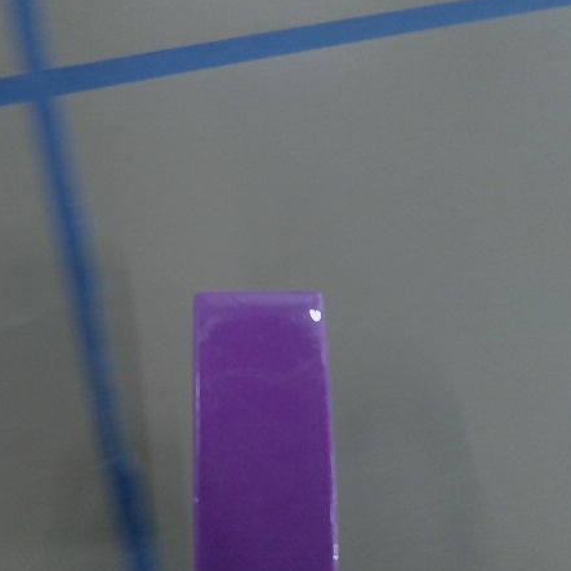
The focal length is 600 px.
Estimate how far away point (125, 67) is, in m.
0.225
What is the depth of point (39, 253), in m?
0.213
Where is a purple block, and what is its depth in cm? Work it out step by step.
Pixel: (264, 485)
Edges: (196, 449), (331, 449)
Size in pixels = 331 − 196 = 135 px
Physical size ≈ 3.1 cm
Depth = focal length × physical size / size in pixels = 600 × 3.1 / 135 = 13.8 cm
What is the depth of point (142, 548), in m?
0.212
